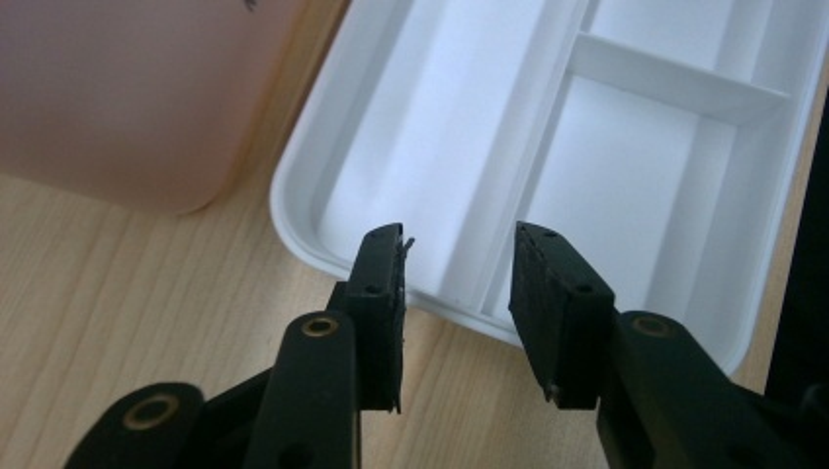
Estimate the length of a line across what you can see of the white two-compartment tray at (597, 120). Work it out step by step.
Physical size ~ 16.4 cm
Edges: (298, 123), (787, 187)
Size in the image = sqrt((787 - 298)**2 + (187 - 123)**2) = 493 px
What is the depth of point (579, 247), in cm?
16.2
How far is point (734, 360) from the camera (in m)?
0.131
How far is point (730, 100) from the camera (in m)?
0.155
